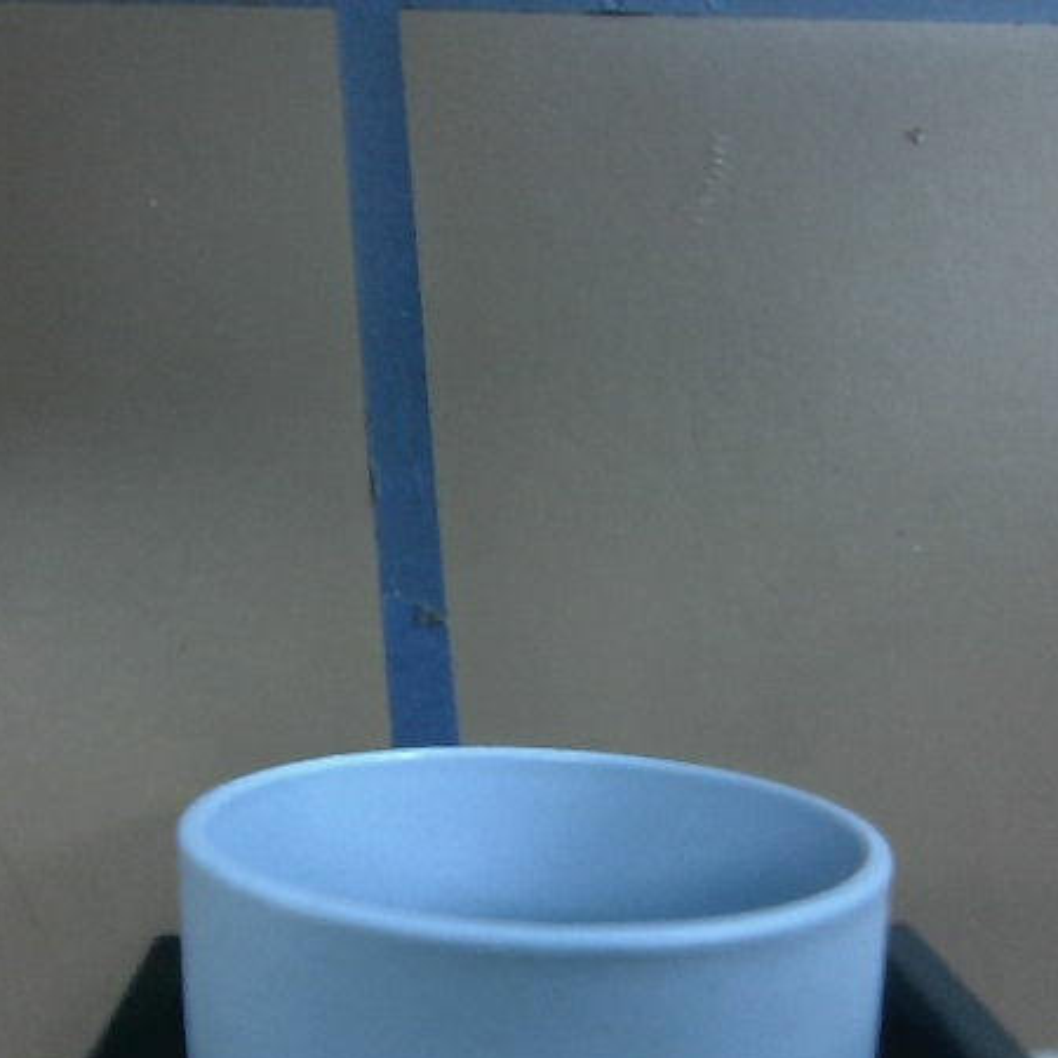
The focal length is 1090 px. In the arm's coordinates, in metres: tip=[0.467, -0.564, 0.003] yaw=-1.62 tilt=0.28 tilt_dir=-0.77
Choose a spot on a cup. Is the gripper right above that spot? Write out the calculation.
Cup: at (523, 990)
Where the gripper would land: (525, 960)
Error right in the picture ≈ -0.016 m
Error up in the picture ≈ 0.013 m (measured parallel to the ground, though from here the point appears below the landing spot)
Picture right, in the arm's axes = (cos(yaw), sin(yaw)) = (cos(-1.62), sin(-1.62)) = (-0.049, -0.999)
Picture up, in the arm's axes = (-sin(yaw), cos(yaw)) = (0.999, -0.049)
Move = error right * picture right + error up * picture up = -0.016 * (-0.049, -0.999) + 0.013 * (0.999, -0.049) = (0.014, 0.015) m
Target = tip + move = (0.467, -0.564) + (0.014, 0.015) = (0.481, -0.549) m
Distance to move = sqrt(0.014^2 + 0.015^2) = 0.021 m
Lined up (within 0.02 m)? 0.021 >= 0.02, so no
